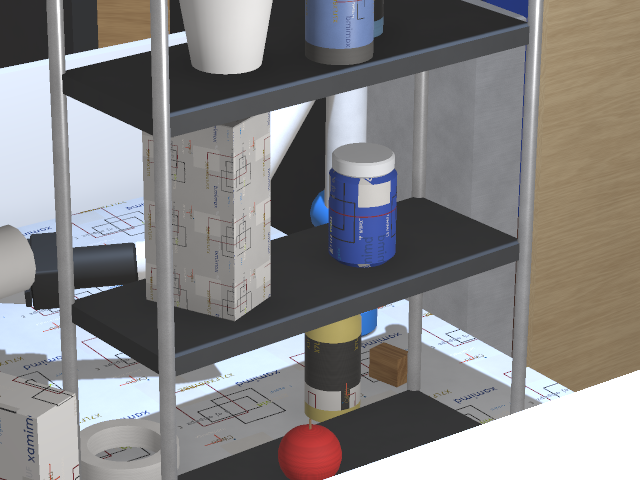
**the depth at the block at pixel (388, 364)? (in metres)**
2.37

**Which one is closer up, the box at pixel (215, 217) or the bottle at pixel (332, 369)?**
box

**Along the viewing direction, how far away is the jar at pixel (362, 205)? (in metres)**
2.05

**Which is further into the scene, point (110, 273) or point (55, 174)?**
point (110, 273)

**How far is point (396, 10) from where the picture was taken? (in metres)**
2.09

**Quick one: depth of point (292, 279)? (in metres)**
2.05

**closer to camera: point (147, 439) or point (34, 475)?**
point (34, 475)

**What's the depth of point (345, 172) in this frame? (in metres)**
2.04

